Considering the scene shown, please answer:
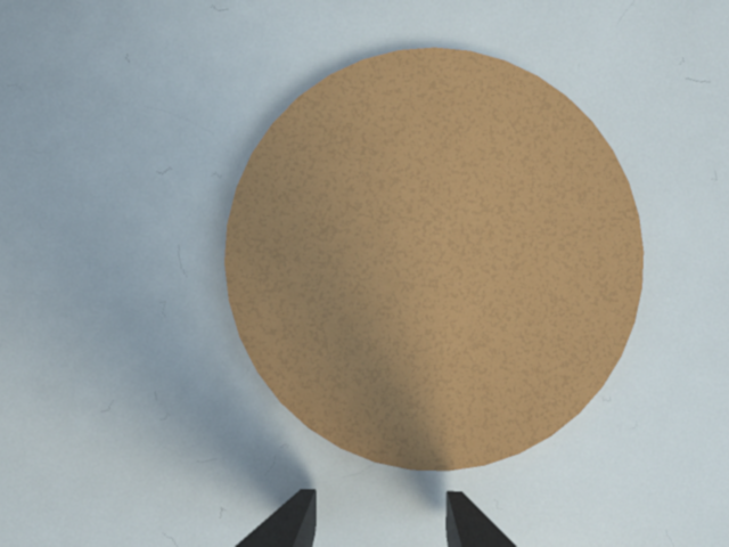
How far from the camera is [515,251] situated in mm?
123

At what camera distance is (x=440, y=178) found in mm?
123

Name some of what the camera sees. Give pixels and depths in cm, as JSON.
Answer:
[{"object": "coaster", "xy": [434, 259], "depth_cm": 12.3}]

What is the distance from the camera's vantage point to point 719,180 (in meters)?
0.13

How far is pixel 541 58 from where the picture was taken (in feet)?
0.42

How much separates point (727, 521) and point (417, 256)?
0.10 metres

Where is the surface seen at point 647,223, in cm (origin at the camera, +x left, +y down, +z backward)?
(-7.1, -1.2, -12.9)

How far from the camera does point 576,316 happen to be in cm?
12.3

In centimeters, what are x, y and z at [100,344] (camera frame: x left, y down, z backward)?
(6.0, 1.6, -12.4)

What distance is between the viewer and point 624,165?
129 mm

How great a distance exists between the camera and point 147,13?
4.96 inches

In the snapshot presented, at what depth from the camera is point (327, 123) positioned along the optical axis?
12.3 cm

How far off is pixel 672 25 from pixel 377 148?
83mm

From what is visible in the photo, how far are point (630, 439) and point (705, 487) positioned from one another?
23mm
